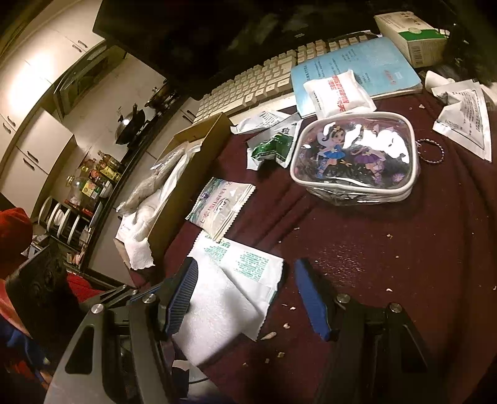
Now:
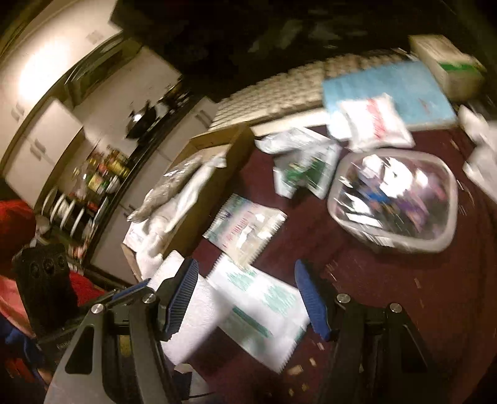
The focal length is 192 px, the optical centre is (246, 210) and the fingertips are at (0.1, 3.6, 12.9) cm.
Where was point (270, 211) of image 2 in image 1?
[242, 186]
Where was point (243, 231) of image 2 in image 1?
[218, 207]
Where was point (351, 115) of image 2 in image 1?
[316, 93]
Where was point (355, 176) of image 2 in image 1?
[315, 141]
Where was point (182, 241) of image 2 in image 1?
[166, 226]
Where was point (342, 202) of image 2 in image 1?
[302, 165]
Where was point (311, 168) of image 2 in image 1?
[277, 143]
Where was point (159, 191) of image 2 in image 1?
[145, 183]
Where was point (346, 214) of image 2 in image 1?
[306, 175]
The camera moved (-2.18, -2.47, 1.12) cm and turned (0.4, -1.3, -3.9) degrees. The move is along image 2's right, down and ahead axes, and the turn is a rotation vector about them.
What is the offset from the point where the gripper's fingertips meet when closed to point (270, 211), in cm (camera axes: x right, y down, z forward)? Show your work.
Match in image 1: (242, 186)
Lens distortion: small
Corrected for the turn = (242, 186) rotated by (-0.4, 1.3, 3.9) degrees = (248, 187)
Disparity in y = 187 - 211 = -24 px
Pixels from centre = 187 - 210 = -23 px
Depth = (focal length * move down - pixels from centre * move ahead) / disparity = (192 * (-2.47) - (-23) * 1.12) / (-24) = (-474.24 - (-25.76)) / (-24) = -448.48 / (-24) = 18.7 cm
Right of the camera = (x - centre x) * depth / focal length = (270 - 246) * 18.7 / 192 = 2.3 cm
Down from the camera = (y - centre y) * depth / focal length = (211 - 210) * 18.7 / 192 = 0.1 cm
Offset = (right, down, depth) - fingertips = (2.3, 0.1, 18.7) - (0.1, 3.6, 12.9) = (2.2, -3.5, 5.8) cm
Is that point where the fingertips would close? no
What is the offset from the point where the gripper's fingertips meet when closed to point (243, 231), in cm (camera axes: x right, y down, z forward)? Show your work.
Match in image 1: (218, 207)
Lens distortion: small
Corrected for the turn = (218, 207) rotated by (-0.4, 1.3, 3.9) degrees = (223, 207)
Disparity in y = 207 - 231 = -24 px
Pixels from centre = 207 - 210 = -3 px
Depth = (focal length * move down - pixels from centre * move ahead) / disparity = (192 * (-2.47) - (-3) * 1.12) / (-24) = (-474.24 - (-3.36)) / (-24) = -470.88 / (-24) = 19.6 cm
Right of the camera = (x - centre x) * depth / focal length = (243 - 246) * 19.6 / 192 = -0.3 cm
Down from the camera = (y - centre y) * depth / focal length = (231 - 210) * 19.6 / 192 = 2.1 cm
Offset = (right, down, depth) - fingertips = (-0.3, 2.1, 19.6) - (0.1, 3.6, 12.9) = (-0.4, -1.5, 6.7) cm
Is that point where the fingertips would close? no
